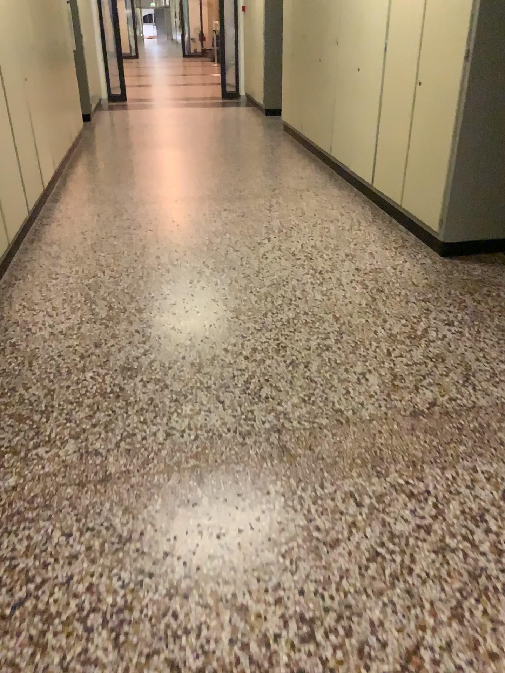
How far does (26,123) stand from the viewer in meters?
3.96

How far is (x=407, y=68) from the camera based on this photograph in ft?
11.9

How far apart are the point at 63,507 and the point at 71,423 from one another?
428mm

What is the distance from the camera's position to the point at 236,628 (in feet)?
4.57

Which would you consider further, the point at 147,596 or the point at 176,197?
the point at 176,197

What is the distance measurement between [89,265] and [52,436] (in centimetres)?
166

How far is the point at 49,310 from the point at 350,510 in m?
1.94

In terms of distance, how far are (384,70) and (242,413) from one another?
9.87ft

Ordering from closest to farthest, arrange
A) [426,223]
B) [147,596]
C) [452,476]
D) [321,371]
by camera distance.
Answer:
[147,596], [452,476], [321,371], [426,223]

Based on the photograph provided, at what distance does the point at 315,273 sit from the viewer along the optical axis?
3.35m

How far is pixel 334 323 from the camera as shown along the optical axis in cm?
279

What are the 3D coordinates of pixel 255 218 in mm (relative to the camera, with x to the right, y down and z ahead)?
(29, -850, 4285)

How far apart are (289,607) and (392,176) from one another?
334cm

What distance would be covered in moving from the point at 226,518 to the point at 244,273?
6.19ft

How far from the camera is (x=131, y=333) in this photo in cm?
271

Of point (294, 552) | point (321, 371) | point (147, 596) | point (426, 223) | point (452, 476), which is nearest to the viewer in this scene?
point (147, 596)

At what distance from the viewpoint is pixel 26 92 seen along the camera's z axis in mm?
4035

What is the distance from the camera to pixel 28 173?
13.1 ft

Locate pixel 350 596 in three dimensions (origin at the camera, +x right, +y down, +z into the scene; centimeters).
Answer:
(26, 70, 147)

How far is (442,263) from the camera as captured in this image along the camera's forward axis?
3.46 m

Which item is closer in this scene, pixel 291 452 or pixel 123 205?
pixel 291 452

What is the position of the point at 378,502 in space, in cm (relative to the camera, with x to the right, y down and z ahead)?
(40, 54, 175)

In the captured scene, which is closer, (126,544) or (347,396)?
(126,544)
